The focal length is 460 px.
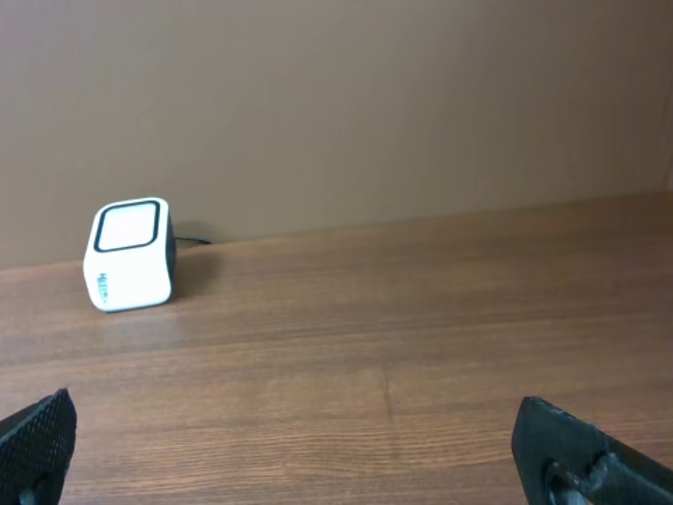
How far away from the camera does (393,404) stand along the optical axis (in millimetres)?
342

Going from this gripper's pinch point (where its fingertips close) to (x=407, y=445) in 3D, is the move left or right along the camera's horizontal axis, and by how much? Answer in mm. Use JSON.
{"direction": "right", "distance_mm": 56}

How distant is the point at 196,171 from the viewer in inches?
22.85

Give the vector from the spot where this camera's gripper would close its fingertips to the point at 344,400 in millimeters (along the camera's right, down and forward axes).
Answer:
(14, 78, 254)

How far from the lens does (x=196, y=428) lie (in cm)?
33.0

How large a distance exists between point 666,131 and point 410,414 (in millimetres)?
551

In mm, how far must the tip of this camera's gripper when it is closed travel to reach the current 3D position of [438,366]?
301

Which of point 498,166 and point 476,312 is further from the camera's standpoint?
point 498,166

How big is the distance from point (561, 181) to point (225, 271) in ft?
1.531

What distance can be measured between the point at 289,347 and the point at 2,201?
461 mm

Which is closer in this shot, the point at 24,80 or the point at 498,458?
the point at 498,458

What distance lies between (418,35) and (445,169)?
0.556 ft

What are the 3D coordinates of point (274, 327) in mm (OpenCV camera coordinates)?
(-61, 73, 440)

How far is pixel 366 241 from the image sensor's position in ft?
1.946

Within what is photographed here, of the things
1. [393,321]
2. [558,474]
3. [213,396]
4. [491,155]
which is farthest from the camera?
[491,155]

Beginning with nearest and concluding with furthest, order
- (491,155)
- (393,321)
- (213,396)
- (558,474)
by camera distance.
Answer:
(558,474), (213,396), (393,321), (491,155)

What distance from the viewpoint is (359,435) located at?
0.318m

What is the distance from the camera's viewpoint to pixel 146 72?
20.42 inches

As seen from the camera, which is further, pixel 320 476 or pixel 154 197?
pixel 154 197

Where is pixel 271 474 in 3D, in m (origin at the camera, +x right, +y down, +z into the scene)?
(-0.043, 0.144, 0.292)

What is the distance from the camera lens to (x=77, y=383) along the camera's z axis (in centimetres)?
37.9

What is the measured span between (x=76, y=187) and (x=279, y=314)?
1.121 ft

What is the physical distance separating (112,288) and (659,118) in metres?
0.703

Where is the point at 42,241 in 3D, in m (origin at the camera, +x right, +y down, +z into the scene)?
(-0.411, -0.015, 0.598)

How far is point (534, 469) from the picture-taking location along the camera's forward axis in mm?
90

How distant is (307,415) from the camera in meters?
0.336

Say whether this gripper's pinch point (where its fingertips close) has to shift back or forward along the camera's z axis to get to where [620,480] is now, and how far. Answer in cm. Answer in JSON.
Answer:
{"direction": "back", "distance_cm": 2.6}
